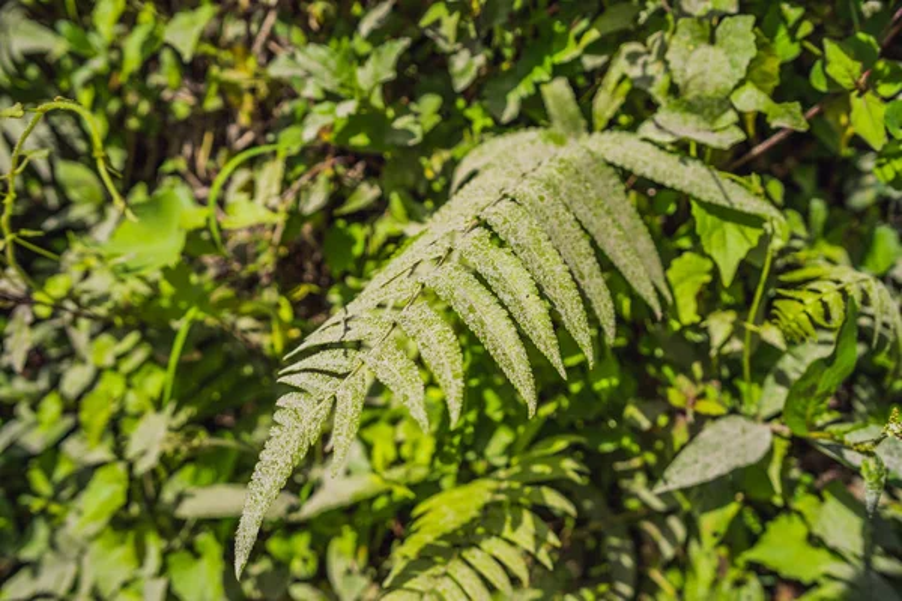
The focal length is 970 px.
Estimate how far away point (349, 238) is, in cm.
60.6
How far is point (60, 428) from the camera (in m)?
0.678
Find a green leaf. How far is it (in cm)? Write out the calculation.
Pixel: (823, 377)
Opposite edges: (793, 431), (857, 305)
Size in the image = √((857 − 793)² + (431 − 305)²) = 141 px
Real size ≈ 6.8 cm
Depth = focal length × real size ÷ size in the image = 970 × 6.8 ÷ 141 = 46.8 cm
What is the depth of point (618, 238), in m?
0.460
